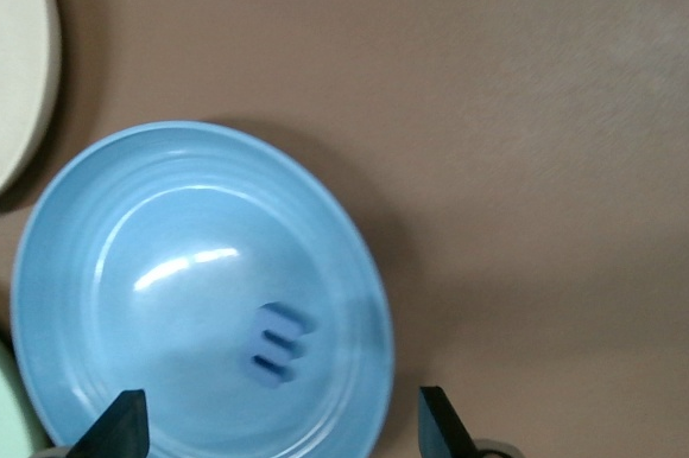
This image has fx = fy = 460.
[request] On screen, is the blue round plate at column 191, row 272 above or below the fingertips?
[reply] above
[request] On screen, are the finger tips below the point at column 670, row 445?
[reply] no
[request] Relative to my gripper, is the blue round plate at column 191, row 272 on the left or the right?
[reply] left
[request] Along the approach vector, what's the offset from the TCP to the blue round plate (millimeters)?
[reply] 66
